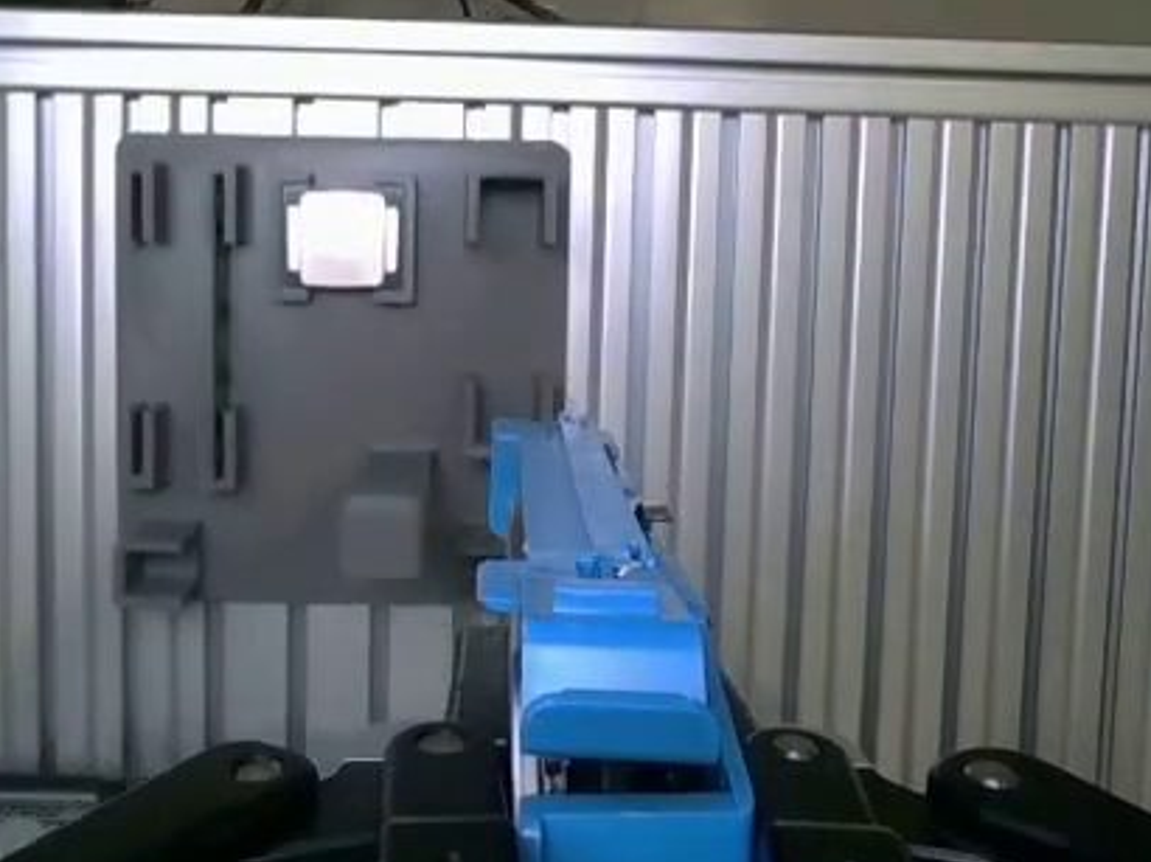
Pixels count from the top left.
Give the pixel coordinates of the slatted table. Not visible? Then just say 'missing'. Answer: (989, 481)
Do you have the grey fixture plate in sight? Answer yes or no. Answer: Yes
